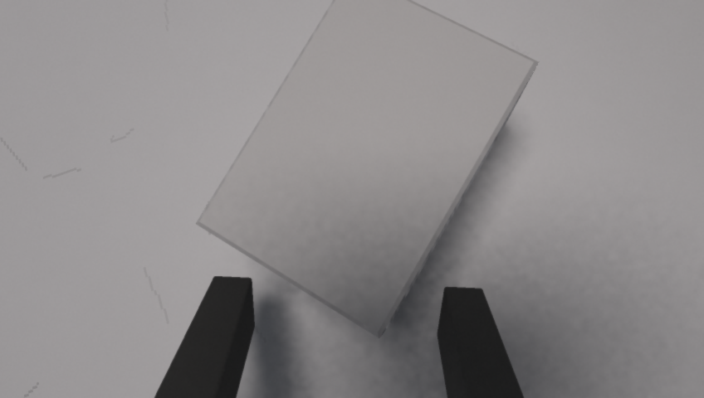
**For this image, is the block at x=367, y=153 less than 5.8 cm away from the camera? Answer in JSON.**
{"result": false}

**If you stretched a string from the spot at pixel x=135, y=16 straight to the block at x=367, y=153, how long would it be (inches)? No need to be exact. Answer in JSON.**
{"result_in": 3}

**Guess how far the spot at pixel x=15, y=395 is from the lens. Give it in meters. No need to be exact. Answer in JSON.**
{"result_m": 0.13}

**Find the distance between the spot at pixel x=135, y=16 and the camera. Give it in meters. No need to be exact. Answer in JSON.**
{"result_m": 0.14}

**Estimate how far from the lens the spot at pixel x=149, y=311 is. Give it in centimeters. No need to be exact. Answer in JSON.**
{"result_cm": 13}

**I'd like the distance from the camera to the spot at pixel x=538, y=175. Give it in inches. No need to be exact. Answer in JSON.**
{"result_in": 5}

